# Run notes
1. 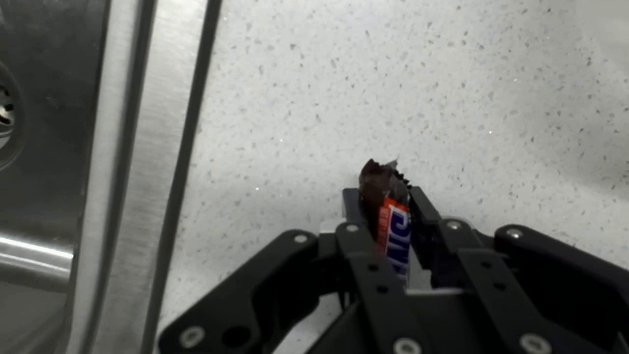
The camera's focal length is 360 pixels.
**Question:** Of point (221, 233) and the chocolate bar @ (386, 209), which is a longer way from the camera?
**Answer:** Point (221, 233).

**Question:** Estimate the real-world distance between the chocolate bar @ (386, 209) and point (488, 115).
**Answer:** 9.1 centimetres.

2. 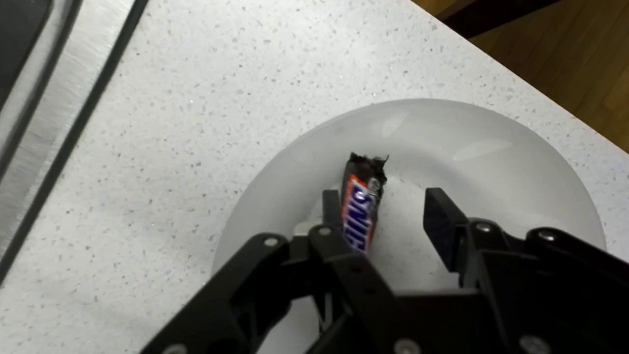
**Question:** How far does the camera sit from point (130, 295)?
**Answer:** 26.1 centimetres.

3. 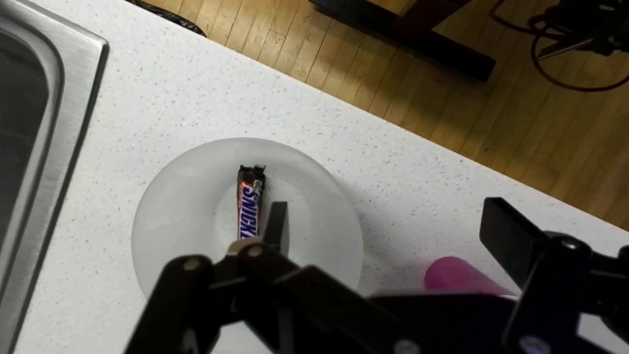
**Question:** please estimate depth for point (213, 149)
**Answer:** 33.7 centimetres.

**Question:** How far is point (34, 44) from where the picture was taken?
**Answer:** 36.7 centimetres.

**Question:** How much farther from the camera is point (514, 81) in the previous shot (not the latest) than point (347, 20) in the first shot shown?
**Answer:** 7.8 centimetres.

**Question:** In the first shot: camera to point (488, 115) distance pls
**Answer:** 19.6 centimetres.

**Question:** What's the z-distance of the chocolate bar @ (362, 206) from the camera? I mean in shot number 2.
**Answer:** 21.6 centimetres.

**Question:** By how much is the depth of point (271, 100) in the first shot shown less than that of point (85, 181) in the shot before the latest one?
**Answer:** 5.8 centimetres.

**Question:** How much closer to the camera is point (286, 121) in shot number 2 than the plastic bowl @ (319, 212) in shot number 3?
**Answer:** 12.8 centimetres.

